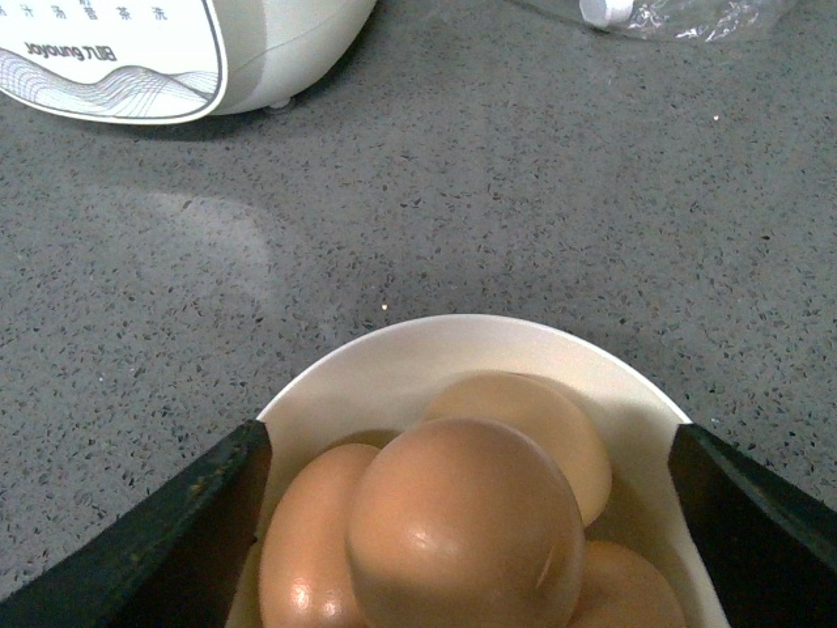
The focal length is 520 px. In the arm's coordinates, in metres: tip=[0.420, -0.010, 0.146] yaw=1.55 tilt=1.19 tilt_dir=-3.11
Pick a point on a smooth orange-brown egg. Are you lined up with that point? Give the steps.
Smooth orange-brown egg: pixel (464, 525)
Going straight down, the gripper lands at: (460, 437)
Gap right in the image ≈ 0.000 m
Gap up in the image ≈ -0.021 m
Image right, in the arm's axes = (cos(yaw), sin(yaw)) = (cos(1.55), sin(1.55)) = (0.021, 1.000)
Image up, in the arm's axes = (-sin(yaw), cos(yaw)) = (-1.000, 0.021)
Move = gap right × image right + gap up × image up = 0.000 × (0.021, 1.000) + (-0.021) × (-1.000, 0.021) = (0.021, 0.000) m
Target = tip + move = (0.420, -0.010) + (0.021, 0.000) = (0.441, -0.010) m
Distance to move = √(0.021² + 0.000²) = 0.021 m
Lined up (within 0.02 m)? 0.021 ≥ 0.02, so no
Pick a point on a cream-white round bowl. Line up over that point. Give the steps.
Cream-white round bowl: pixel (394, 346)
Going straight down, the gripper lands at: (460, 437)
Gap right in the image ≈ -0.017 m
Gap up in the image ≈ 0.036 m
Image right, in the arm's axes = (cos(yaw), sin(yaw)) = (cos(1.55), sin(1.55)) = (0.021, 1.000)
Image up, in the arm's axes = (-sin(yaw), cos(yaw)) = (-1.000, 0.021)
Move = gap right × image right + gap up × image up = -0.017 × (0.021, 1.000) + 0.036 × (-1.000, 0.021) = (-0.036, -0.016) m
Target = tip + move = (0.420, -0.010) + (-0.036, -0.016) = (0.384, -0.026) m
Distance to move = √((-0.036)² + (-0.016)²) = 0.039 m
Lined up before the move (within 0.02 m)? 0.039 ≥ 0.02, so no
